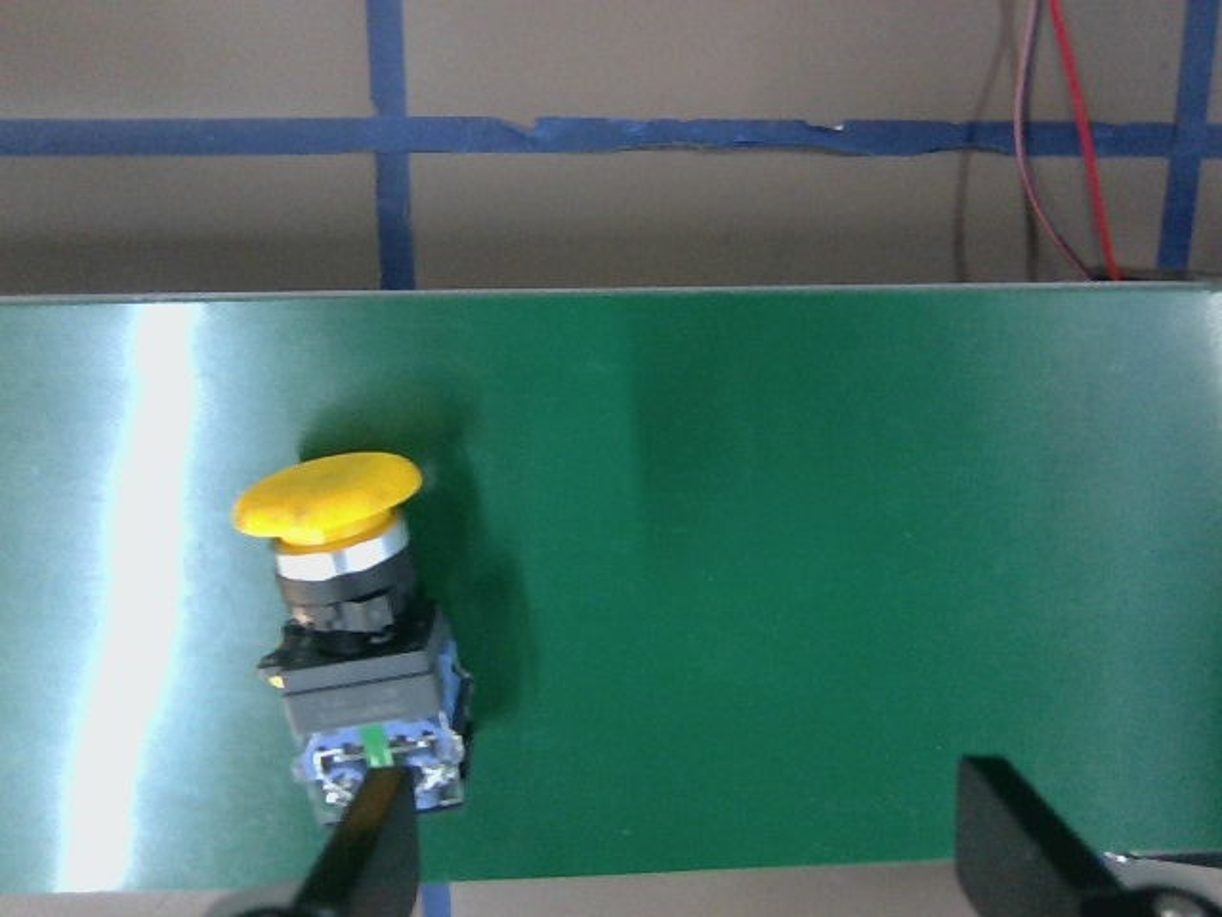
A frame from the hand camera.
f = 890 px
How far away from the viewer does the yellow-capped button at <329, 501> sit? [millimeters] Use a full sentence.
The z-distance from the camera to the yellow-capped button at <329, 501> is 187 millimeters.
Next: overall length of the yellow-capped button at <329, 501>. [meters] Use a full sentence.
The estimate for the length of the yellow-capped button at <329, 501> is 0.040 meters.
